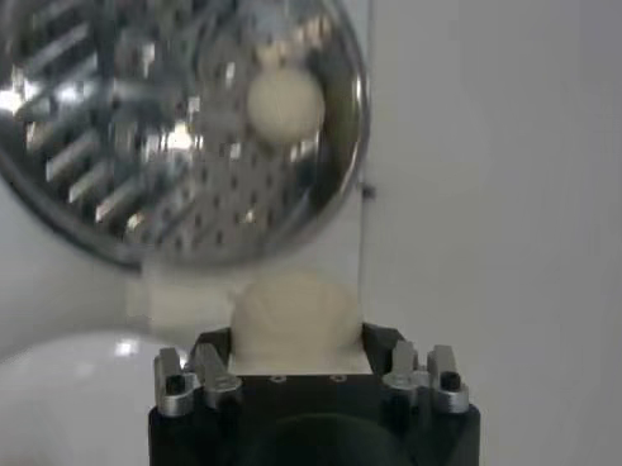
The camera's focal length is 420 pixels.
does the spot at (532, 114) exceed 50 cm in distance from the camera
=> Yes
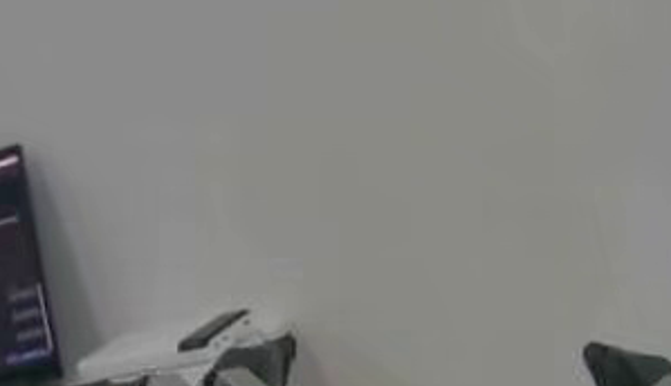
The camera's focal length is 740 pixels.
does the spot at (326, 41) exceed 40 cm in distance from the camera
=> Yes
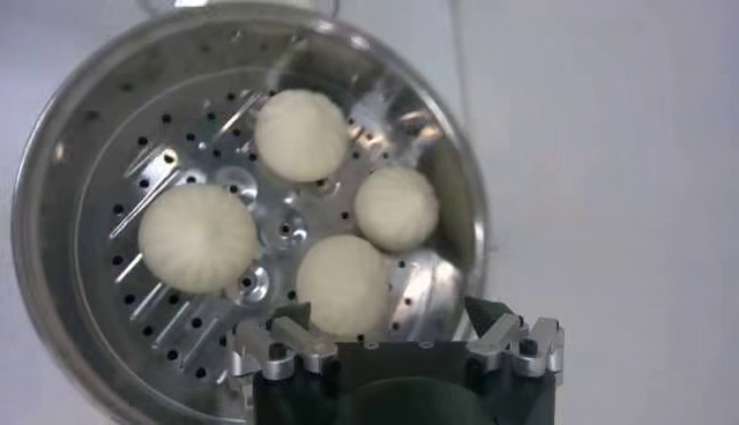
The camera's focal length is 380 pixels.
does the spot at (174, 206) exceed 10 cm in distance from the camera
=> Yes
